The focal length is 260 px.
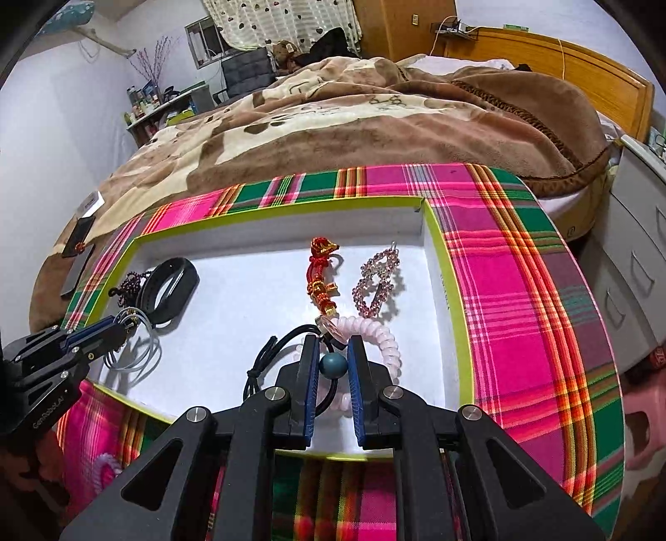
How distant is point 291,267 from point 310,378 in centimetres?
10.9

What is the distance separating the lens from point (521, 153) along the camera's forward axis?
357 mm

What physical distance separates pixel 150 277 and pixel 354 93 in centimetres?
88.2

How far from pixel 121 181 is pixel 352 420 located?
999 millimetres

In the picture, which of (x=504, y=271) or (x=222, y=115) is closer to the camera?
(x=504, y=271)

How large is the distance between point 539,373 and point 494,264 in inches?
3.27

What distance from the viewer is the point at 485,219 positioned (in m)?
0.18

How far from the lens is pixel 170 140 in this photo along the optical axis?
90.2cm

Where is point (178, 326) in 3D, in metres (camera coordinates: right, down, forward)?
(-0.116, 0.036, 0.168)

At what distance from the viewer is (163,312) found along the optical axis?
0.535 feet

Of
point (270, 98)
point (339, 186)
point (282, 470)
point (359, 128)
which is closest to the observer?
point (282, 470)

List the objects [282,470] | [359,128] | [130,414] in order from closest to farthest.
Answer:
[282,470] → [130,414] → [359,128]

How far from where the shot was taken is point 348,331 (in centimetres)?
13.7

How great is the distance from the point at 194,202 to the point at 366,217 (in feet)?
0.79

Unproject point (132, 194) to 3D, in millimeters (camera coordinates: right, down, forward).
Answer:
(-547, -232, 520)

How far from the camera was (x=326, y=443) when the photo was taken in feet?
0.35

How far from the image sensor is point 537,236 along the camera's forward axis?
163 millimetres

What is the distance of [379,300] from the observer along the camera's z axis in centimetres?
14.9

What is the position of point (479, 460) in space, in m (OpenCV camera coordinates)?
(0.036, 0.044, 0.043)

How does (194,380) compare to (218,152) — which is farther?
(218,152)

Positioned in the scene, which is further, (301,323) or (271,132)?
(271,132)

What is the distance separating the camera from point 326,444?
0.350 ft

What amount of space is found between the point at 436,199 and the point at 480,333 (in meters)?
0.13
